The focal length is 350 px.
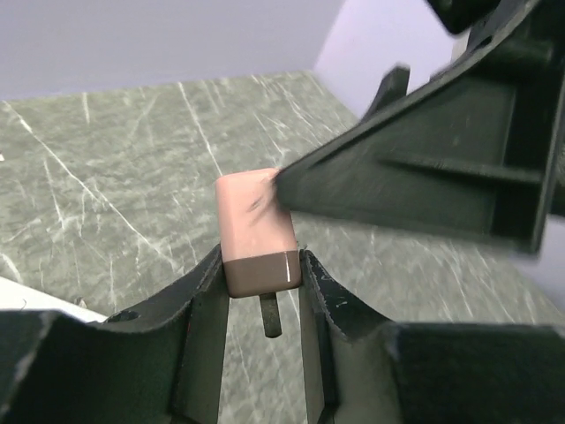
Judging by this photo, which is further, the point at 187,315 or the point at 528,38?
the point at 528,38

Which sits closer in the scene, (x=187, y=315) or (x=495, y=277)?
(x=187, y=315)

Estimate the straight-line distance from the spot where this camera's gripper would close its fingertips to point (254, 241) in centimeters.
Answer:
3.2

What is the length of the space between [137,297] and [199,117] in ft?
1.001

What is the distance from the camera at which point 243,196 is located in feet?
0.403

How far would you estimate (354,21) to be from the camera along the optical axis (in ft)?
2.287

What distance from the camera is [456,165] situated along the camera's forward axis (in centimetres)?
10.6

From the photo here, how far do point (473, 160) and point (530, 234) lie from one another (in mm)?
28

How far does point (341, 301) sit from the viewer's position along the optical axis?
90 millimetres

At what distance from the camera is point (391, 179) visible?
0.110 metres

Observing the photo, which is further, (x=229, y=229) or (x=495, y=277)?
(x=495, y=277)

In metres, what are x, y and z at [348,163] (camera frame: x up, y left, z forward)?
(0.016, -0.021, 0.109)

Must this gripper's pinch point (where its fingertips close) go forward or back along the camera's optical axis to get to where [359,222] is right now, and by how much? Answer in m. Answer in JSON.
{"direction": "back", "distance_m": 0.040}

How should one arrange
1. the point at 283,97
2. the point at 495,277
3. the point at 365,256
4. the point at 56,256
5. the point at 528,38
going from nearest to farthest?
1. the point at 528,38
2. the point at 56,256
3. the point at 365,256
4. the point at 495,277
5. the point at 283,97

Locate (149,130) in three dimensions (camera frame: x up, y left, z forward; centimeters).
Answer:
(11.6, 18.3, 47.7)

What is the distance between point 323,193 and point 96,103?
0.473 m

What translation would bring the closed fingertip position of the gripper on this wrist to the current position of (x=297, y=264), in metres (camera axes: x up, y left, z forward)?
(0.000, -0.012, -0.029)

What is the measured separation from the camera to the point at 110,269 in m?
0.340

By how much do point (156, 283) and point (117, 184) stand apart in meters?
0.137

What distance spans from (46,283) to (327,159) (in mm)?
316

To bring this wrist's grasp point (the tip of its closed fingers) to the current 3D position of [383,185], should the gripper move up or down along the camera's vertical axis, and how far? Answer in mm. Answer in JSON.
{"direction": "up", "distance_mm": 27}

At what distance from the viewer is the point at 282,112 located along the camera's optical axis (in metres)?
0.633

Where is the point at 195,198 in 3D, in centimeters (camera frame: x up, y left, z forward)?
(2.0, 10.8, 43.5)

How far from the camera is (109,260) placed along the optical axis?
345 mm

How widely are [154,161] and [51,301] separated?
0.220 m

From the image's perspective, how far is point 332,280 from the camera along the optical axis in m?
0.110

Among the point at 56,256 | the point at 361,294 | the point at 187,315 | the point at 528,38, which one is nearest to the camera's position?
the point at 187,315
